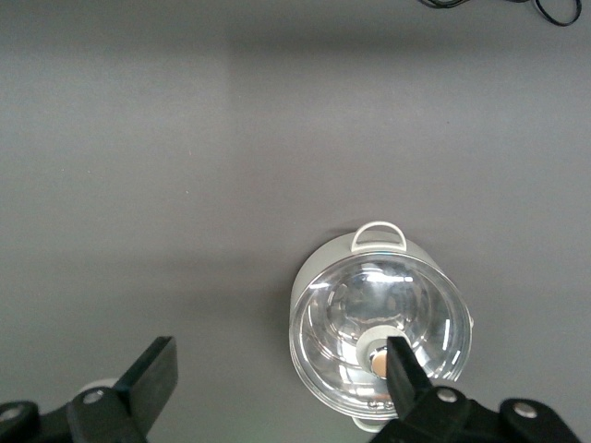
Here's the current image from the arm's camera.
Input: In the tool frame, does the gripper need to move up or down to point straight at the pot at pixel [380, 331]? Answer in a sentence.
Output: For pointing at the pot at pixel [380, 331], the required vertical shift in the gripper frame is down.
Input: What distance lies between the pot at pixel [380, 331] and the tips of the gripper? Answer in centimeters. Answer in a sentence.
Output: The gap from the gripper tips to the pot at pixel [380, 331] is around 30.2 cm.
